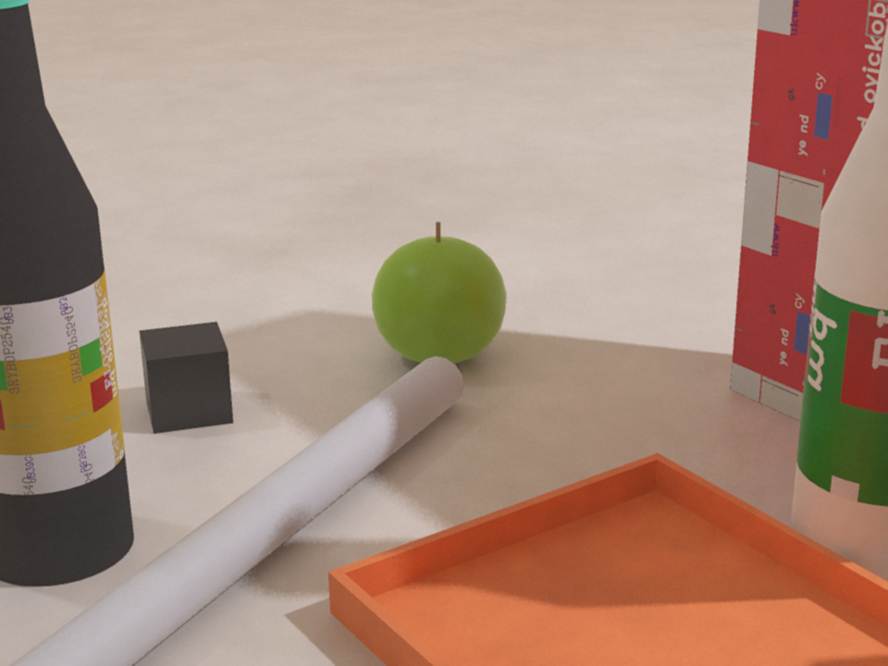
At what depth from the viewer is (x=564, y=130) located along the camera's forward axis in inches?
45.24

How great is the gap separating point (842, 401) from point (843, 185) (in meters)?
0.077

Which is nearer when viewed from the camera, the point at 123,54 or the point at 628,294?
the point at 628,294

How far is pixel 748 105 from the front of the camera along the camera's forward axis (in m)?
1.221

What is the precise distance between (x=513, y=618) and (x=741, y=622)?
0.267 ft

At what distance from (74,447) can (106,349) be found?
38 millimetres

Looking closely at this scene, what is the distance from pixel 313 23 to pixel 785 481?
112.3cm

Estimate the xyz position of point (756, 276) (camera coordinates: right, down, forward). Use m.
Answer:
(0.146, -0.027, 0.655)

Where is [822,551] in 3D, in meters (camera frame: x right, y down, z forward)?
(0.140, 0.081, 0.517)

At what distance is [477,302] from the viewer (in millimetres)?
688

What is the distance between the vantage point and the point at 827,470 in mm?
511

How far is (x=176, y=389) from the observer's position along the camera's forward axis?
2.117 ft

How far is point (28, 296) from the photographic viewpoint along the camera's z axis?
48.9 centimetres

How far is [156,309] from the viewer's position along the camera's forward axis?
794mm

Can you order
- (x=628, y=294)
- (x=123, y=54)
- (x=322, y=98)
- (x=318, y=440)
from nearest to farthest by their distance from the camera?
(x=318, y=440) < (x=628, y=294) < (x=322, y=98) < (x=123, y=54)

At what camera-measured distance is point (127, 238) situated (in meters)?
0.910

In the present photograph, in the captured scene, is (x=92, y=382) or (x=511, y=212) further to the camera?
(x=511, y=212)
